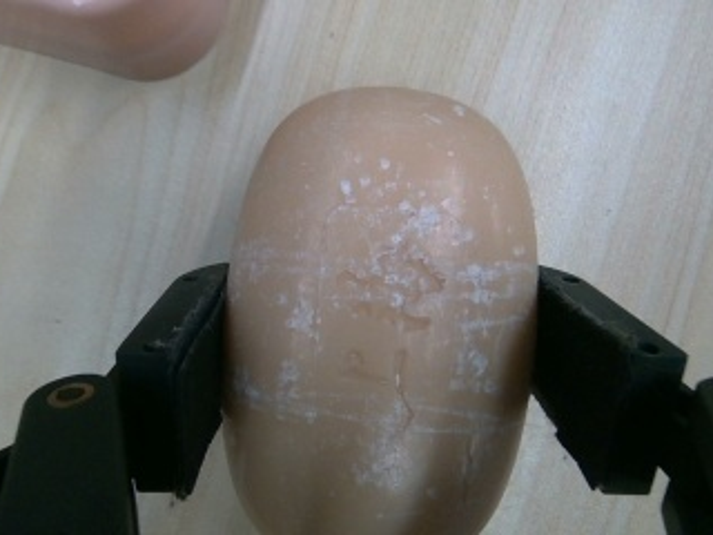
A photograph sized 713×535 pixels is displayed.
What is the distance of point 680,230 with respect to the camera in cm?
13.1

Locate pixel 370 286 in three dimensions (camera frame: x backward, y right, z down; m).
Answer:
(-0.072, 0.002, 0.003)

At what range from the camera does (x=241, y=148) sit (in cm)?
12.6

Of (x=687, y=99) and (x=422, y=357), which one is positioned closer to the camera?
(x=422, y=357)

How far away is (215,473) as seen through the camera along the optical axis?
0.412ft

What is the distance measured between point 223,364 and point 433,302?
0.037 metres

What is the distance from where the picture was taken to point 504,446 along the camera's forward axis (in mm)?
80

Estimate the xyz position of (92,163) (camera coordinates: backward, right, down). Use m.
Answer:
(-0.124, -0.070, -0.028)

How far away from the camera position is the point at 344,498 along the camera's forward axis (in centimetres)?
7.1

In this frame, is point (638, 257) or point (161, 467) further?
point (638, 257)

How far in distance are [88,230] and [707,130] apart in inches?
6.52

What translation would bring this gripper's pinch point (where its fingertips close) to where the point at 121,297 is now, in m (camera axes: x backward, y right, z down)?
(-0.012, -0.066, 0.000)

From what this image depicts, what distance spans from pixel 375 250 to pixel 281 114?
0.226 ft

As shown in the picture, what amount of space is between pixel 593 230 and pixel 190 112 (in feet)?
0.363

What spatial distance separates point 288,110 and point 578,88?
0.250 ft

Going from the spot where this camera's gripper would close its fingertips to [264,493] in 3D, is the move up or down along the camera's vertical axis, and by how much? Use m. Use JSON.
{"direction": "down", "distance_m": 0.028}

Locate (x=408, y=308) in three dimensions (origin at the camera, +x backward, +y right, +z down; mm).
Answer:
(-73, 8, 6)

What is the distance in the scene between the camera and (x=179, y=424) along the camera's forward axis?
2.63 inches

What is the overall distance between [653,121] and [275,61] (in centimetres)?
10.1

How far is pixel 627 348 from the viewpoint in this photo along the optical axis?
6.9 cm

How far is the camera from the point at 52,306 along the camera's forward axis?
125 mm

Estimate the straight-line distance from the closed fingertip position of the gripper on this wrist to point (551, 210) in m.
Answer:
0.055

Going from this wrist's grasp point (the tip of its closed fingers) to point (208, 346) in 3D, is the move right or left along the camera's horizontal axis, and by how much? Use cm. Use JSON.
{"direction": "left", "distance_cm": 2.8}

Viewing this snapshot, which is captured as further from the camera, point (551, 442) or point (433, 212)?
point (551, 442)

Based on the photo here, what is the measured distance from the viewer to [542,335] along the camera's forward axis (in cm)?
9.0
